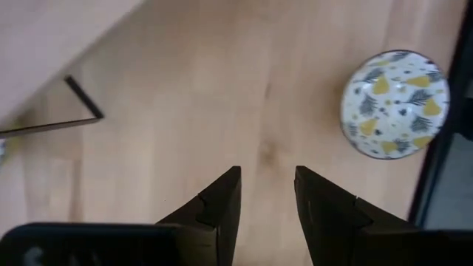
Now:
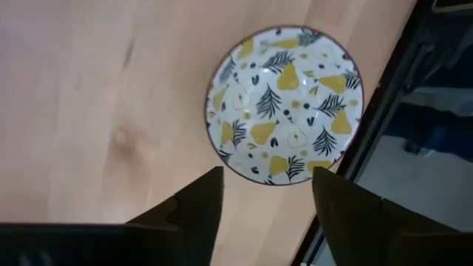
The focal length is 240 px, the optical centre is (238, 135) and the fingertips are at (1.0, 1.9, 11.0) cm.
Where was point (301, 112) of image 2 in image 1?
[394, 107]
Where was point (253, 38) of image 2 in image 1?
[364, 65]
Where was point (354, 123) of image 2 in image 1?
[442, 105]
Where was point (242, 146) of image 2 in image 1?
[358, 138]
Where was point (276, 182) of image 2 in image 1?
[392, 156]
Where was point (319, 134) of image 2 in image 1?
[413, 119]
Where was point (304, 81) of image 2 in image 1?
[394, 85]
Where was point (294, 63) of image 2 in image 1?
[385, 74]
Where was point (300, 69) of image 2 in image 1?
[389, 77]
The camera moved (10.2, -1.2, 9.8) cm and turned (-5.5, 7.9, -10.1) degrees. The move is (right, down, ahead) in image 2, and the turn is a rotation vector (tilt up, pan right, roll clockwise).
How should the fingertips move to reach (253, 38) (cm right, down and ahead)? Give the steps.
Match in image 1: (364, 65)
Lens distortion: small
With the camera's turn undone = (364, 65) rotated by (5.5, -7.9, 10.1) degrees = (339, 65)
Parallax in x = 339 - 253 = 86 px
Pixels from centre = 339 - 238 = 101 px
Depth = (focal length * move right - pixels from centre * move ahead) / parallax = (240 * 10.2 - 101 * 9.8) / 86 = (2448 - 989.8) / 86 = 1458.2 / 86 = 17.0 cm
Right of the camera = (x - centre x) * depth / focal length = (253 - 238) * 17.0 / 240 = 1.1 cm
Down from the camera = (y - centre y) * depth / focal length = (38 - 135) * 17.0 / 240 = -6.9 cm
From the fingertips = (right, down, depth) - fingertips = (1.1, -6.9, 17.0) - (1.0, 1.9, 11.0) = (0.1, -8.8, 6.0) cm
Between the fingers? no
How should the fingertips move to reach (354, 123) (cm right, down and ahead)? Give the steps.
Match in image 1: (442, 105)
Lens distortion: too large to triangulate
Depth: about 18.9 cm
Right of the camera = (x - centre x) * depth / focal length = (354 - 238) * 18.9 / 240 = 9.1 cm
Down from the camera = (y - centre y) * depth / focal length = (123 - 135) * 18.9 / 240 = -0.9 cm
From the fingertips = (right, down, depth) - fingertips = (9.1, -0.9, 18.9) - (1.0, 1.9, 11.0) = (8.1, -2.8, 7.9) cm
Between the fingers? no
